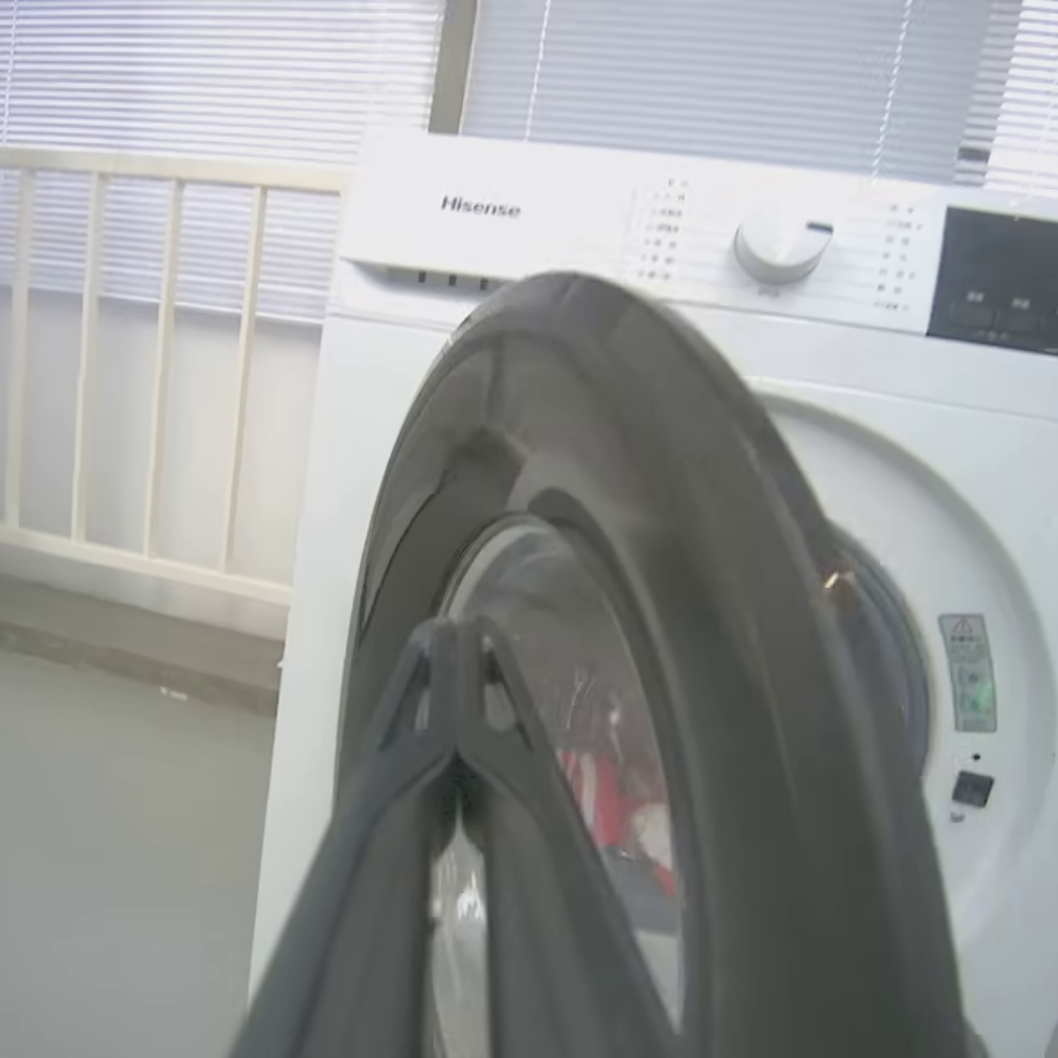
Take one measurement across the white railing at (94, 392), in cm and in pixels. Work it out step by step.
True size ≈ 68.7 cm
Edges: (83, 561), (110, 152)
Size in the image = √((110 - 83)² + (561 - 152)²) = 410 px
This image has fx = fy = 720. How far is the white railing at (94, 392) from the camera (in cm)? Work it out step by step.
Distance = focal length · true size / size in the image = 720 · 68.7 / 410 = 120.6 cm
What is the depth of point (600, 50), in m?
1.057
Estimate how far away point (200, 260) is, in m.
1.159
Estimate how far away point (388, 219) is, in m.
0.465
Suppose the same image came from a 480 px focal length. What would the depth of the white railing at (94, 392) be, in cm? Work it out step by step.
Distance = focal length · true size / size in the image = 480 · 68.7 / 410 = 80.4 cm
